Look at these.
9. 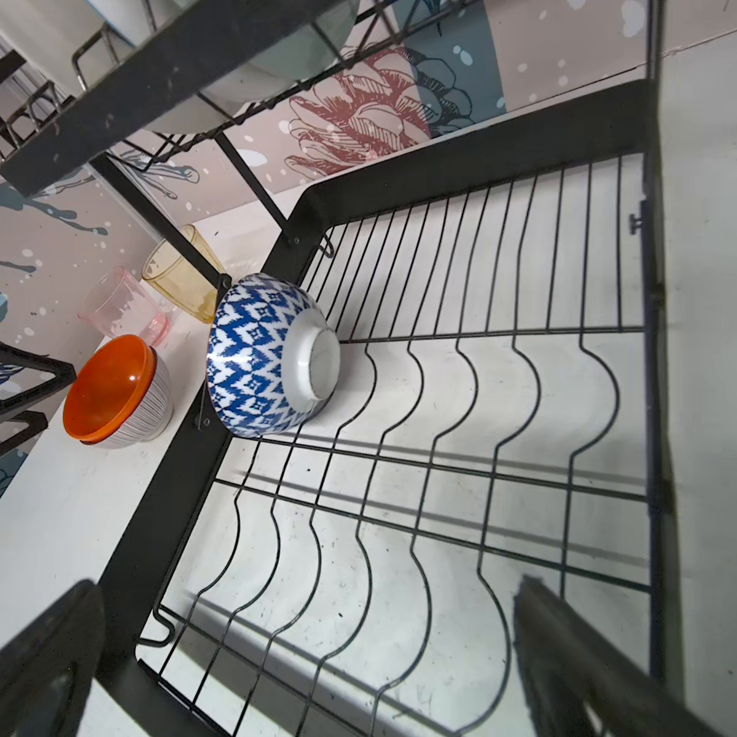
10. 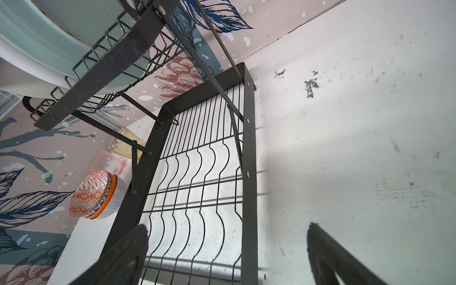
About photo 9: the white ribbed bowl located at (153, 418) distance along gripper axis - 0.288 m
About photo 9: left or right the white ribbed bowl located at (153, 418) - left
